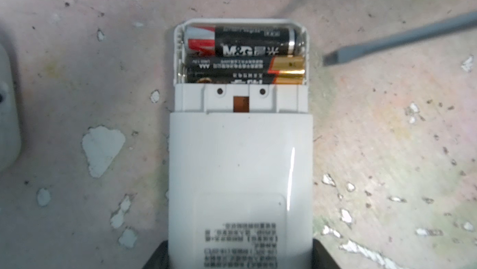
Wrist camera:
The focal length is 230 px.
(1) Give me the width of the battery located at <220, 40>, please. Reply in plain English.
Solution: The real-world width of the battery located at <220, 40> is close to 1.1 cm.
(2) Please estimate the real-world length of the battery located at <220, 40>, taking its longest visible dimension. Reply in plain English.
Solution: The real-world length of the battery located at <220, 40> comes to approximately 4.4 cm.
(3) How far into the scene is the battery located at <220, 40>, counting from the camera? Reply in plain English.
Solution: The battery located at <220, 40> lies at roughly 8.7 cm from the camera.
